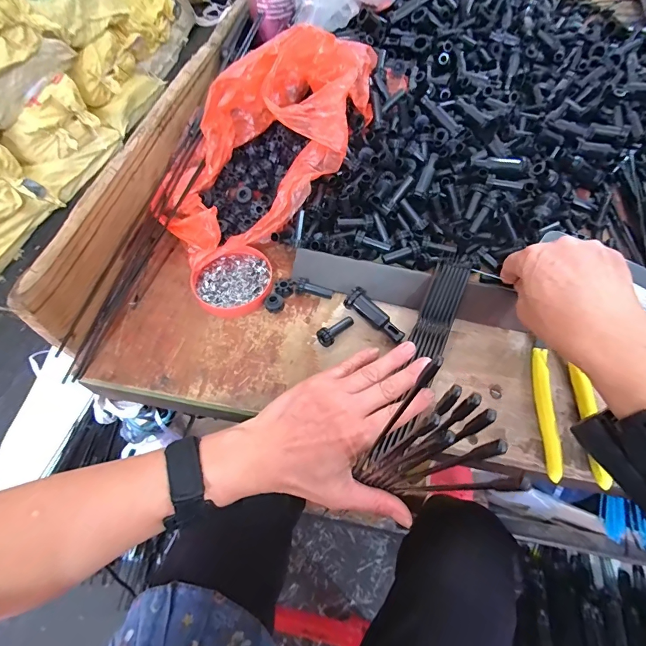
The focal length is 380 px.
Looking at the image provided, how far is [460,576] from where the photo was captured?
37.3 centimetres

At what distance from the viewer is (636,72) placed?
0.52 m

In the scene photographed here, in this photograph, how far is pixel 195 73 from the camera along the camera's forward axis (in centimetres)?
47.8

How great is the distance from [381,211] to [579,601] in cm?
93.4

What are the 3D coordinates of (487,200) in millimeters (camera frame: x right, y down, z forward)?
(175, -131, 409)

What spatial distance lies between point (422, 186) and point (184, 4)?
259.8 cm

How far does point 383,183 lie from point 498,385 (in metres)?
0.23

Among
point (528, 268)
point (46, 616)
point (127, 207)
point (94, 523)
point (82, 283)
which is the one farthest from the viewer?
point (46, 616)

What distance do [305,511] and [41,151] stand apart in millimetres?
1579

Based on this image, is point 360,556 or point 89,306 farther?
point 360,556

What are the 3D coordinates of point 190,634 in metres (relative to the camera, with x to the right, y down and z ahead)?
(-0.119, 0.279, 0.344)

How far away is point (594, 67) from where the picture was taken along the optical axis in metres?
0.53

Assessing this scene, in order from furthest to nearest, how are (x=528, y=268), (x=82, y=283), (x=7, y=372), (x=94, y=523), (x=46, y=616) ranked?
(x=7, y=372) → (x=46, y=616) → (x=82, y=283) → (x=528, y=268) → (x=94, y=523)

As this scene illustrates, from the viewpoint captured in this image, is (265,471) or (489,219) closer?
(265,471)

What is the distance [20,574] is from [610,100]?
74.7cm

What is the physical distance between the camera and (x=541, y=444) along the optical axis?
12.55 inches

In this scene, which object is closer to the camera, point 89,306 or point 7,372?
point 89,306

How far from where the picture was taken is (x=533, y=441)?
1.052ft

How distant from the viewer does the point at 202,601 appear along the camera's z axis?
35.6cm

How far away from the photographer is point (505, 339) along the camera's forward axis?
36.9cm

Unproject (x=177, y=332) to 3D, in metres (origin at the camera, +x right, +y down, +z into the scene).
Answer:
(-0.144, 0.009, 0.377)

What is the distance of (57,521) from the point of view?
243mm

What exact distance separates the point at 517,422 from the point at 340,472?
0.524 feet
